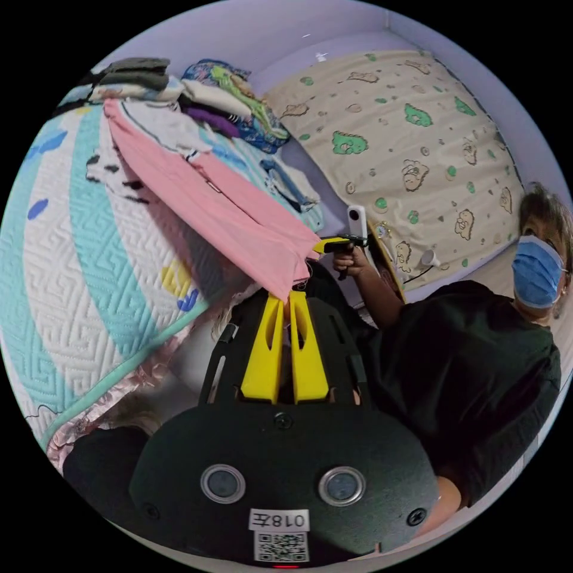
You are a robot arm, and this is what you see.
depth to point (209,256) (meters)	0.352
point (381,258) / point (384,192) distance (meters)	0.574
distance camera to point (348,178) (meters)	1.125
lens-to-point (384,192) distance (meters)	1.084
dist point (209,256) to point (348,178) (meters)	1.308
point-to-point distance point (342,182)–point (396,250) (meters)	0.706
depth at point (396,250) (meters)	1.208
